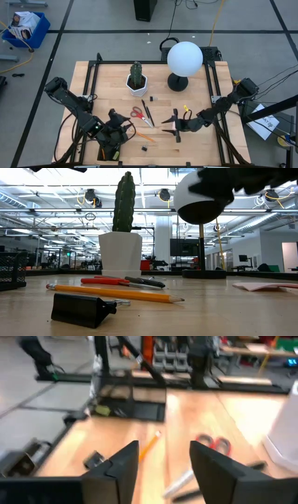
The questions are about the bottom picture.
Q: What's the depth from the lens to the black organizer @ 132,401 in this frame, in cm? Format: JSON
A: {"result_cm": 46.5}
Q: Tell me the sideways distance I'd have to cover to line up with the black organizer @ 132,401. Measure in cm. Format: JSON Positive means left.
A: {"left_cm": 6.3}
